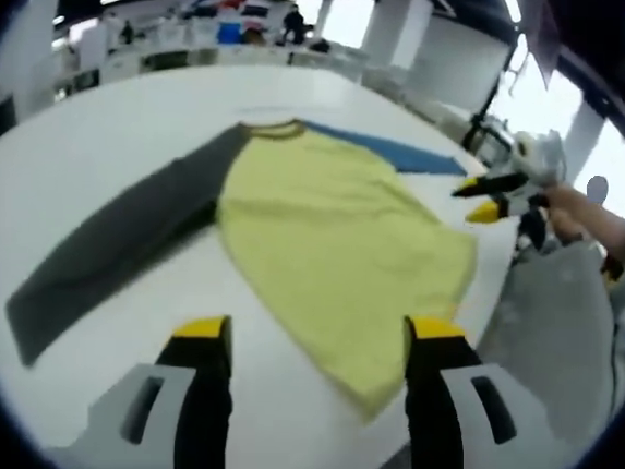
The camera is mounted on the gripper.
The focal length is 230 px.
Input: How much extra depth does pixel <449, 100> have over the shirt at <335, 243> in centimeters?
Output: 326.5cm.
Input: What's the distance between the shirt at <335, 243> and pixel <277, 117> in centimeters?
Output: 34.0cm.
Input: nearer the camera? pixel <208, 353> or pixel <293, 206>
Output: Pixel <208, 353>.
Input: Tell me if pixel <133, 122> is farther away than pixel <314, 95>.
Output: No.
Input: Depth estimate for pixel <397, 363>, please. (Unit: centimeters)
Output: 15.7cm.
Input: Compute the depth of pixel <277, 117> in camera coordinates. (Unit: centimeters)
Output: 44.2cm.
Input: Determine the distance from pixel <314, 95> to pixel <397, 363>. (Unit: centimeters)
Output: 71.7cm.
